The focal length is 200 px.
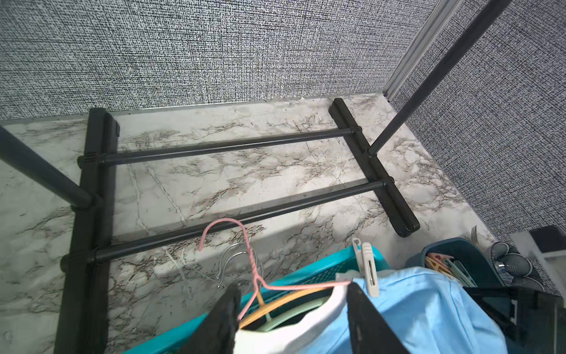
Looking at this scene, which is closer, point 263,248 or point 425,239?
point 263,248

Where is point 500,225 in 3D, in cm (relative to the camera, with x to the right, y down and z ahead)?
(59.1, 11.6, 55.1)

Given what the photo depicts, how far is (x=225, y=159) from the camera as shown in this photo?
423mm

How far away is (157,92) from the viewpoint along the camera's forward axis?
44.8 cm

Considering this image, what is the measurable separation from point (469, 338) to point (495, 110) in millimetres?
561

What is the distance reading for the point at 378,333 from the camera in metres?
0.061

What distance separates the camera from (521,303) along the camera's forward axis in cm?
24.0

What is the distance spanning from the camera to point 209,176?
1.293ft

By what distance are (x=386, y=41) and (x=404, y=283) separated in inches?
24.36

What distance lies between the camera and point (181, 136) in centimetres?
42.4

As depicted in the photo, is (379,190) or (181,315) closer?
(181,315)

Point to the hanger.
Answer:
(306, 286)

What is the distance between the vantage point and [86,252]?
260 mm

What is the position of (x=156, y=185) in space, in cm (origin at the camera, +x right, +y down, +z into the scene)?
(-24.3, 0.8, 36.0)

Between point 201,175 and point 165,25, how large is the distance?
270 mm

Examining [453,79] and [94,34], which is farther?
[453,79]

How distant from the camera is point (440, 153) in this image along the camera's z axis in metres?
0.641

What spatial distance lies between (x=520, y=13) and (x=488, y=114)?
20.5 cm
